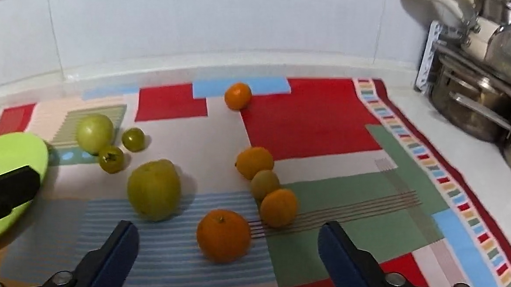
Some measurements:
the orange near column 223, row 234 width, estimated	41 mm.
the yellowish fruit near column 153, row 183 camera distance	212 mm.
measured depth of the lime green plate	292 mm.
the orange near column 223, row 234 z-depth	188 mm.
